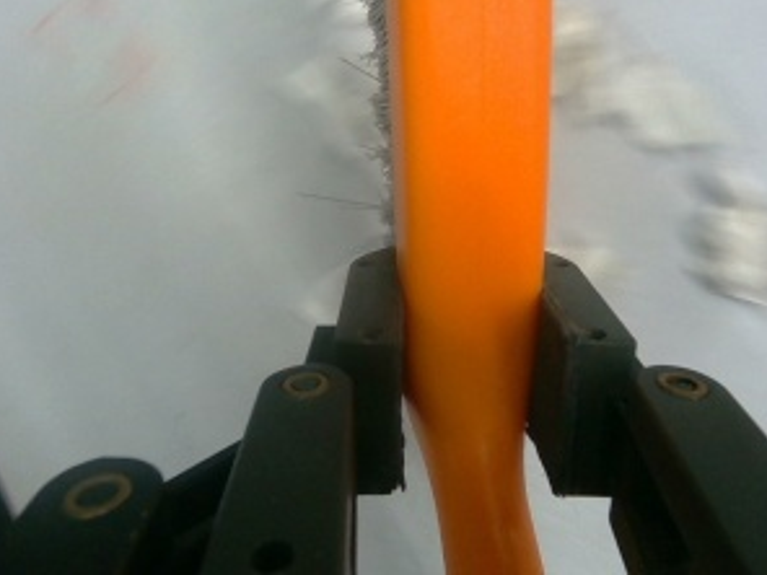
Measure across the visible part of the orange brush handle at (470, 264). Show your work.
Physical span ~ 2.1 cm
Endpoints: (400, 264), (540, 264)
Apparent span = 540 - 400 = 140 px
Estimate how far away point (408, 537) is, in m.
0.181
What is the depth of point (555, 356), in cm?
8.0
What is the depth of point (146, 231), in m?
0.198
